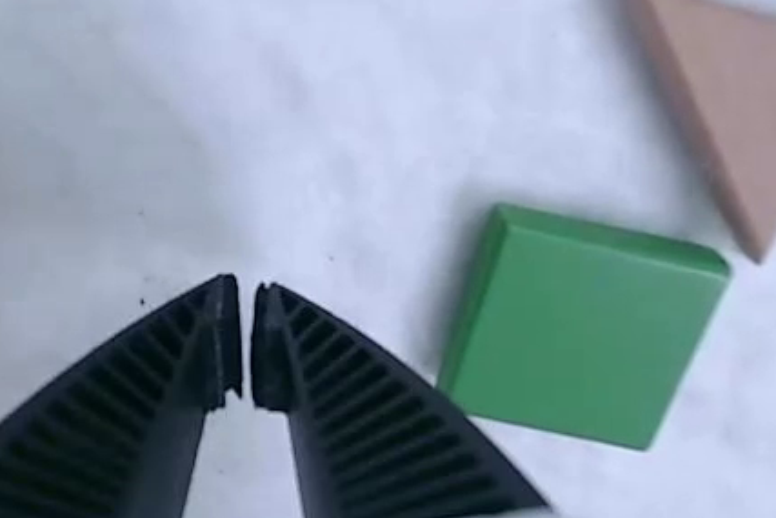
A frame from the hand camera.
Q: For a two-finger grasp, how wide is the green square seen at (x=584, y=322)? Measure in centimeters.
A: approx. 3.6 cm
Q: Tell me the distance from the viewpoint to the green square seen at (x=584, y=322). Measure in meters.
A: approx. 0.127 m
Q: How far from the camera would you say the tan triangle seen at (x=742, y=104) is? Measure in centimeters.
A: approx. 11.6 cm
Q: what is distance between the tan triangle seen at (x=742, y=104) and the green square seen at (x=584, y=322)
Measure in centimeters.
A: approx. 3.9 cm
